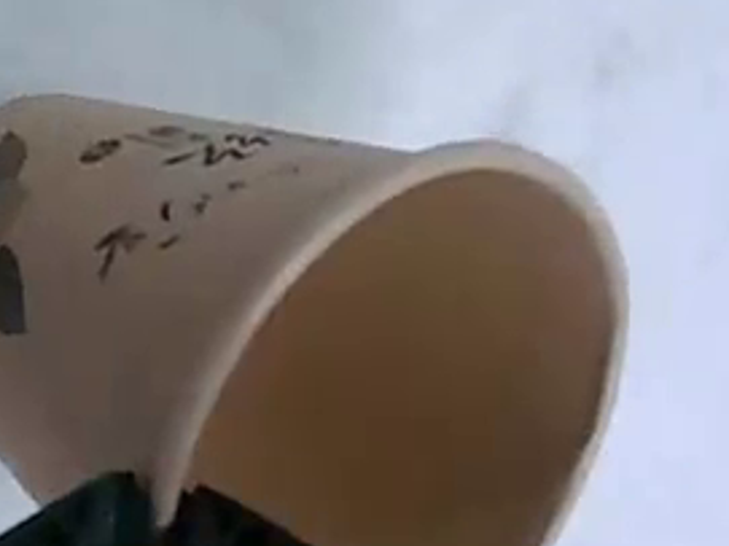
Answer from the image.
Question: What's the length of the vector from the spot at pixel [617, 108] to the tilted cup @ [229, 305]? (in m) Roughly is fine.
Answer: 0.11 metres

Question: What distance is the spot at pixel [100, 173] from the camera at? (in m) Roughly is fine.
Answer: 0.16 metres

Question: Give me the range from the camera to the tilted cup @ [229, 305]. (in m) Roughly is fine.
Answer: 0.13 metres

